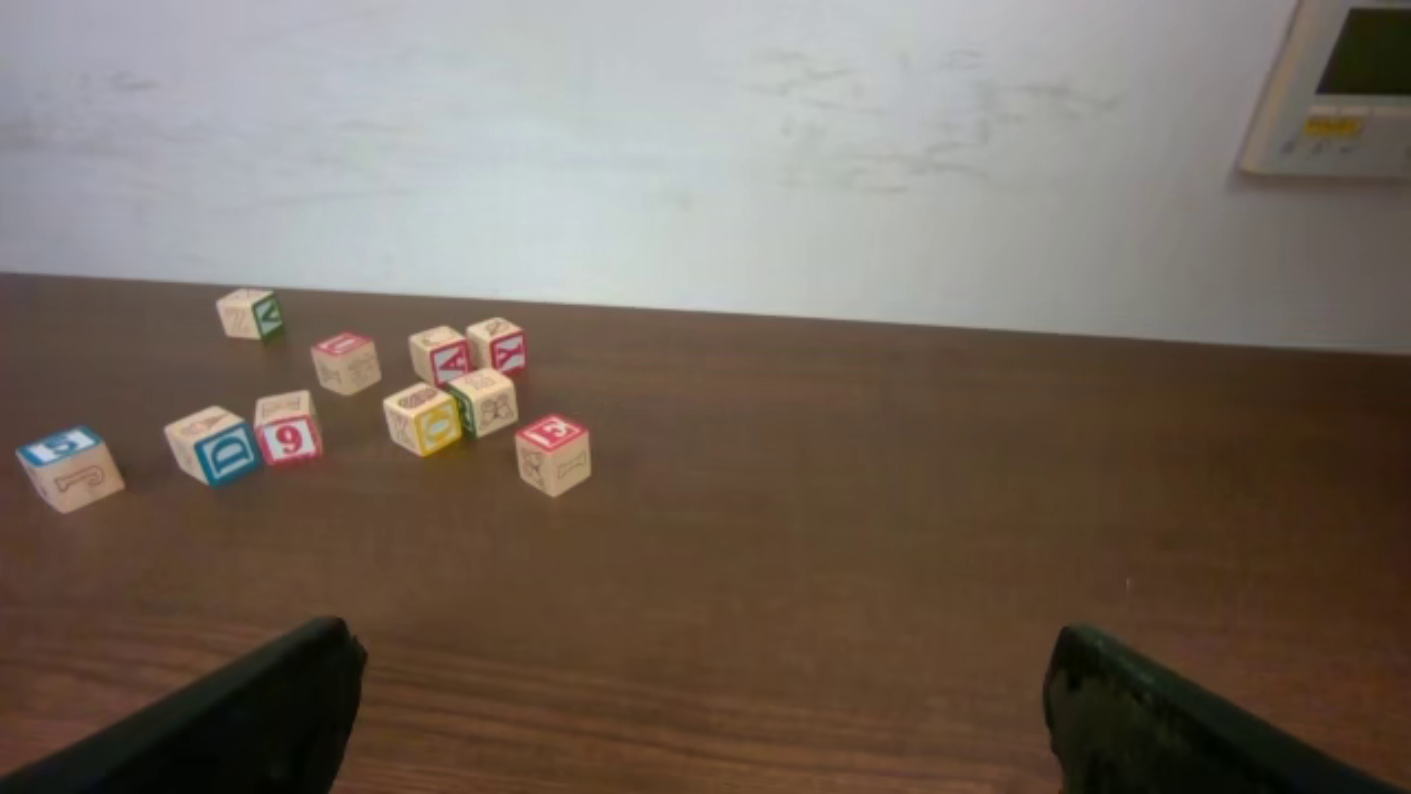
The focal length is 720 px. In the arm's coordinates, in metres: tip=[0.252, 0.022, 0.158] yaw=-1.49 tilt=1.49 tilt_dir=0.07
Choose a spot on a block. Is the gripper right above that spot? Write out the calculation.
Block: at (67, 462)
Spot straight below the gripper: below the picture
Gap right in the picture ≈ -0.329 m
Gap up in the picture ≈ 0.239 m
Picture right, in the arm's axes = (cos(yaw), sin(yaw)) = (cos(-1.49), sin(-1.49)) = (0.081, -0.997)
Picture up, in the arm's axes = (-sin(yaw), cos(yaw)) = (0.997, 0.081)
Move = gap right × picture right + gap up × picture up = -0.329 × (0.081, -0.997) + 0.239 × (0.997, 0.081) = (0.212, 0.347) m
Target = tip + move = (0.252, 0.022) + (0.212, 0.347) = (0.464, 0.369) m
Length of the move = √(0.212² + 0.347²) = 0.407 m
Lined up (within 0.02 m)? 0.407 ≥ 0.02, so no
